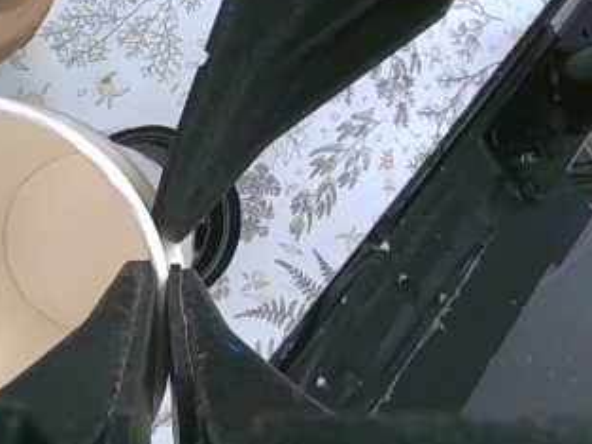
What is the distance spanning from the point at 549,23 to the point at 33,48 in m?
0.419

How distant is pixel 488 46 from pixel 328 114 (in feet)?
0.544

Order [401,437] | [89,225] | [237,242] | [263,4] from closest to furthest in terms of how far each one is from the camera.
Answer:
[401,437], [263,4], [89,225], [237,242]

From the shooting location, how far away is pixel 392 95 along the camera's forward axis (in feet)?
1.686

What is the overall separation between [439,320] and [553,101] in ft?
0.659

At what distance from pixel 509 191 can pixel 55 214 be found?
1.437ft

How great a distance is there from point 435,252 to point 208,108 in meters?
0.412

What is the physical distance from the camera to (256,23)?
118 millimetres

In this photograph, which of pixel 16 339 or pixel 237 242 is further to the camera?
pixel 237 242

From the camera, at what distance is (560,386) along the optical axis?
0.579 metres

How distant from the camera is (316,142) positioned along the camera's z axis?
1.550 feet

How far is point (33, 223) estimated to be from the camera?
7.50 inches

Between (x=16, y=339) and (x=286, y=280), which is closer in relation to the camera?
(x=16, y=339)

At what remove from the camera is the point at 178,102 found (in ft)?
1.372

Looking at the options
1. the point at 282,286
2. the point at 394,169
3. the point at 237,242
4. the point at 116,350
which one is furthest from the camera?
the point at 394,169

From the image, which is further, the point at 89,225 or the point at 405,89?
the point at 405,89

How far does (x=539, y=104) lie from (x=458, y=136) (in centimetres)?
8.6

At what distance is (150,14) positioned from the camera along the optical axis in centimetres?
41.3

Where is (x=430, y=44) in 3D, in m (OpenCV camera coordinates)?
(0.093, -0.125, 0.540)

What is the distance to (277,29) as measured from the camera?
118 mm

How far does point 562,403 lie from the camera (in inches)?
22.78

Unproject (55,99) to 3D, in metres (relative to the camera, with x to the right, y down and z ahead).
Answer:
(-0.126, -0.065, 0.375)

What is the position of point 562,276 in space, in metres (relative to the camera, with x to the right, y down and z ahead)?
(0.195, 0.040, 0.594)
